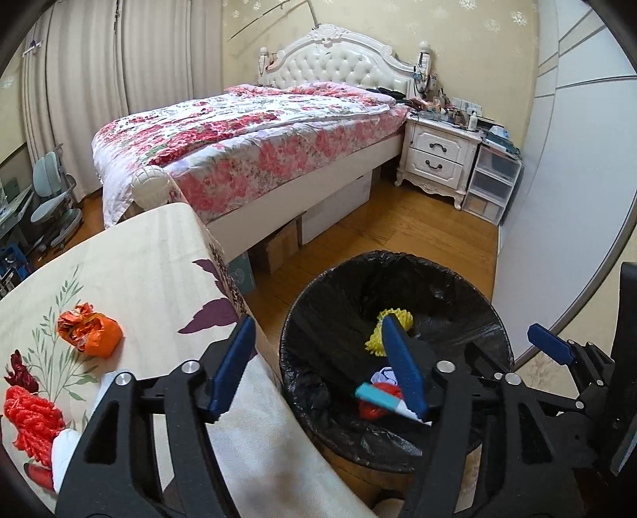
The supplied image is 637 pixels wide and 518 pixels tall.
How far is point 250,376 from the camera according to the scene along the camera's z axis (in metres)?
0.144

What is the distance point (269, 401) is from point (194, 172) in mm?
558

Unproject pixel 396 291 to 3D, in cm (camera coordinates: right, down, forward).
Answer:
(11.2, 5.0, 34.2)

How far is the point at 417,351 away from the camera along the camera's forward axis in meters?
0.088

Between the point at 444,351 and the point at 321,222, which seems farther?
the point at 321,222

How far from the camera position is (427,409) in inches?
2.38

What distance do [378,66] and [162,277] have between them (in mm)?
2208

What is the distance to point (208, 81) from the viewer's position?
2.215 m

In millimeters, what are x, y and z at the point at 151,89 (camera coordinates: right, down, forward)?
(-1809, -1816, 1707)

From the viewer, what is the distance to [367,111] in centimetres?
108.0

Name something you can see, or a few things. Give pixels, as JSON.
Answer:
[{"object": "red foam net", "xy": [34, 422]}, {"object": "orange crumpled wrapper", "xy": [89, 333]}]

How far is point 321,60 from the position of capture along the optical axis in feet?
5.811

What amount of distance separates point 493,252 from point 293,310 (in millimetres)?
1440

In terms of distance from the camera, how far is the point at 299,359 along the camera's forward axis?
0.231 metres

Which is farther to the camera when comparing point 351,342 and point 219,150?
point 219,150

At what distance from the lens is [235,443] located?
107mm

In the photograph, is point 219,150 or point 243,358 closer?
point 243,358

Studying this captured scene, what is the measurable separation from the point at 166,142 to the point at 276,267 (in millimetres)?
698
